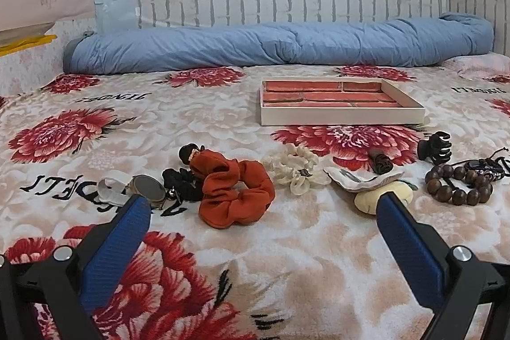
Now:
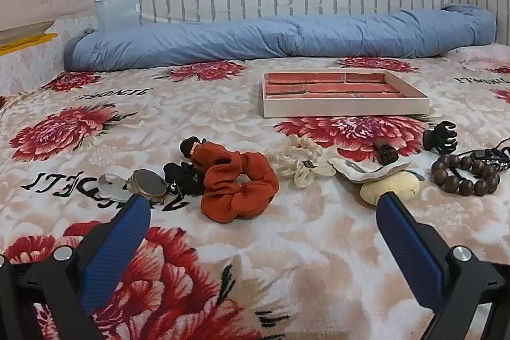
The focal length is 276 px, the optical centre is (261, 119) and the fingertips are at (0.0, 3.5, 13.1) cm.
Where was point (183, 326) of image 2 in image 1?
[181, 328]
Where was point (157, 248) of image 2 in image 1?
[155, 252]
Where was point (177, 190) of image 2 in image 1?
[175, 195]
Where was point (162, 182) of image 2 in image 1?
[160, 188]
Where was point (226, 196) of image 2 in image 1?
[224, 202]
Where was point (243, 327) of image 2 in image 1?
[240, 329]
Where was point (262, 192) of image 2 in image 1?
[259, 199]
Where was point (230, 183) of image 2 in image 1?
[228, 190]
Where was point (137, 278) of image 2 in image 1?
[136, 281]
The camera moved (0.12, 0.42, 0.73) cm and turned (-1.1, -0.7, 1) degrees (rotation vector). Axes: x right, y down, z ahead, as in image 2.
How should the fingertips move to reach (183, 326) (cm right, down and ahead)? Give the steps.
In image 1: (181, 328)
Lens distortion: too large to triangulate
Estimated depth ≈ 13.7 cm
Right of the camera ≈ -5.1 cm
Down from the camera ≈ 13.6 cm
From the fingertips = (right, down, depth) − fingertips = (-5.1, 13.6, 13.7) − (0.0, 3.5, 13.1) = (-5.1, 10.1, 0.6) cm
Between the fingers? no
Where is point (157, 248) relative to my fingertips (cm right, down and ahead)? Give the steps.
In image 1: (155, 252)
Lens distortion: too large to triangulate
Estimated depth ≈ 20.7 cm
Right of the camera ≈ -9.0 cm
Down from the camera ≈ 11.2 cm
From the fingertips = (right, down, depth) − fingertips = (-9.0, 11.2, 20.7) − (0.0, 3.5, 13.1) = (-9.0, 7.7, 7.6) cm
Between the fingers? no
